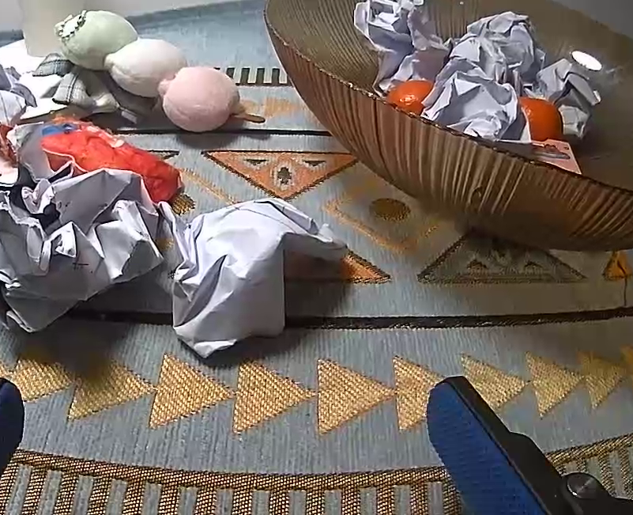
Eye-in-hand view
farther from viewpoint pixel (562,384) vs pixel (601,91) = pixel (601,91)
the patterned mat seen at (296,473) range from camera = 14 cm
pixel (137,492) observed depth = 12 cm
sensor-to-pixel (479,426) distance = 9 cm
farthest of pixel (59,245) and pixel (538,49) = pixel (538,49)
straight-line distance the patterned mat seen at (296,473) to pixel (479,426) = 7 cm
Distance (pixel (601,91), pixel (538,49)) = 6 cm
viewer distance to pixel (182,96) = 24 cm
